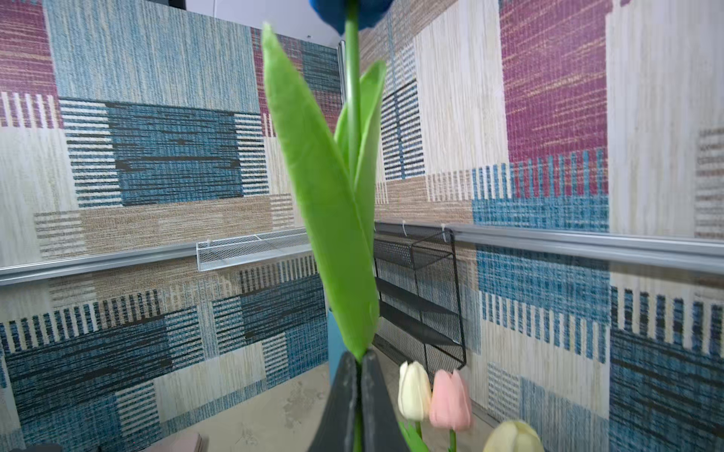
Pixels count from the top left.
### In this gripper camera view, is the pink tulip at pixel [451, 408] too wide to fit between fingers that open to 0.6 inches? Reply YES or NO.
YES.

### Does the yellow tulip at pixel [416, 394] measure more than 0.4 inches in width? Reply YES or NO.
YES.

